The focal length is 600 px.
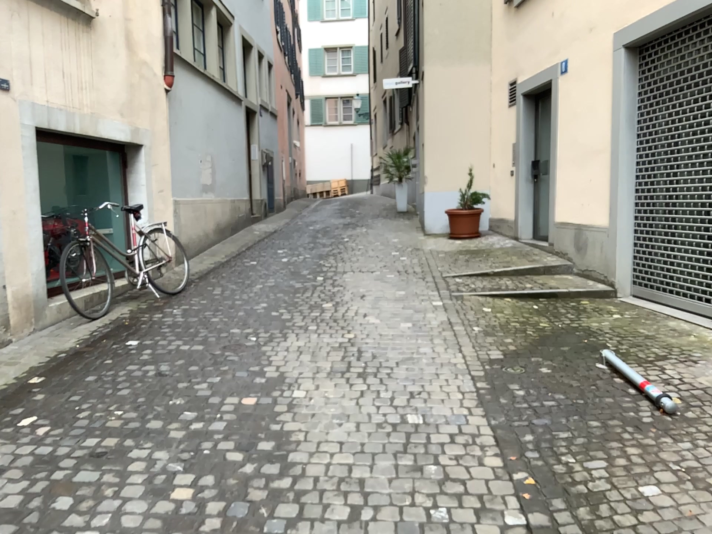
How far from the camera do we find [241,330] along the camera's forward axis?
15.5 feet

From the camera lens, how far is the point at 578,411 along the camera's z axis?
3.14 m

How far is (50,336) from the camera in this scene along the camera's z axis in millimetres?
4711

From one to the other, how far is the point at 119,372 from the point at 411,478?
86.6 inches

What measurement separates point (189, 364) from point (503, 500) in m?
2.35

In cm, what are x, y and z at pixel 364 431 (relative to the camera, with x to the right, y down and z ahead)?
(7, 83, 302)

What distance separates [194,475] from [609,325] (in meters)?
3.55

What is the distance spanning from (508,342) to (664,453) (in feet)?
5.84

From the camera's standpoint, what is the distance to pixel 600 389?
3412mm

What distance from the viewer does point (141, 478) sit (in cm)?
259

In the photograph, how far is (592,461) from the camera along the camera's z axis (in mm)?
2635

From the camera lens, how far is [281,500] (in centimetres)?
244

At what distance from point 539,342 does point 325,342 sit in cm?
158

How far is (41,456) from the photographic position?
2.81 meters

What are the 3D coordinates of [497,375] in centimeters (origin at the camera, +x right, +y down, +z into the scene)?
(92, 68, 372)

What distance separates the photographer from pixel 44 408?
3334 millimetres

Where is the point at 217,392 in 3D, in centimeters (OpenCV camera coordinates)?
(-79, 74, 353)
